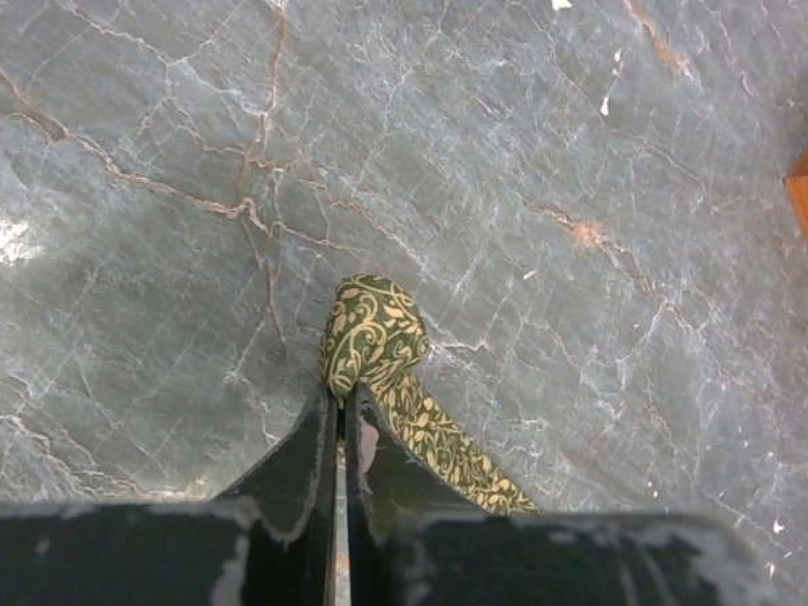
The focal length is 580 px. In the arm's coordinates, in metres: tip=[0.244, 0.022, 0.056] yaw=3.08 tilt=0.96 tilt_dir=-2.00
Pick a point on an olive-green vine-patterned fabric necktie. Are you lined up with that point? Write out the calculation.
Olive-green vine-patterned fabric necktie: at (375, 344)
Going straight down, the gripper lands at: (276, 379)
Offset right in the picture: about 0.007 m
Offset up in the picture: about 0.014 m
Picture right, in the arm's axes = (cos(yaw), sin(yaw)) = (cos(3.08), sin(3.08)) = (-0.998, 0.062)
Picture up, in the arm's axes = (-sin(yaw), cos(yaw)) = (-0.062, -0.998)
Move = offset right * picture right + offset up * picture up = 0.007 * (-0.998, 0.062) + 0.014 * (-0.062, -0.998) = (-0.008, -0.014) m
Goal = tip + move = (0.244, 0.022) + (-0.008, -0.014) = (0.236, 0.008) m
Distance to move = sqrt((-0.008)^2 + (-0.014)^2) = 0.016 m
Lined up (within 0.02 m)? 0.016 < 0.02, so yes
